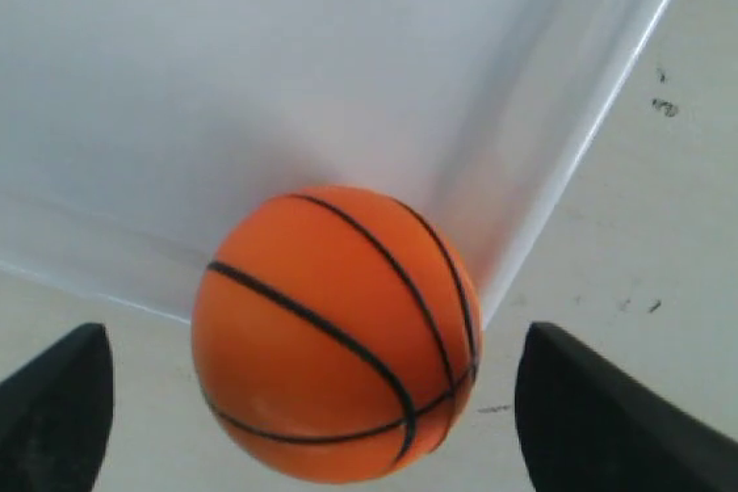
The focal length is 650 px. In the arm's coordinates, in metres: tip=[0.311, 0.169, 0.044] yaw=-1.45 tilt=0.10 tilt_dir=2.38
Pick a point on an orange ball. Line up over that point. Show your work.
Orange ball: pixel (335, 331)
Where the gripper would land: (318, 370)
Error right in the picture ≈ 0.003 m
Error up in the picture ≈ 0.012 m
Picture right, in the arm's axes = (cos(yaw), sin(yaw)) = (cos(-1.45), sin(-1.45)) = (0.121, -0.993)
Picture up, in the arm's axes = (-sin(yaw), cos(yaw)) = (0.993, 0.121)
Move = error right × picture right + error up × picture up = 0.003 × (0.121, -0.993) + 0.012 × (0.993, 0.121) = (0.012, -0.002) m
Goal = tip + move = (0.311, 0.169) + (0.012, -0.002) = (0.323, 0.167) m
Length of the move = √(0.012² + (-0.002)²) = 0.012 m
Already lined up (within 0.02 m)? 0.012 < 0.02, so yes
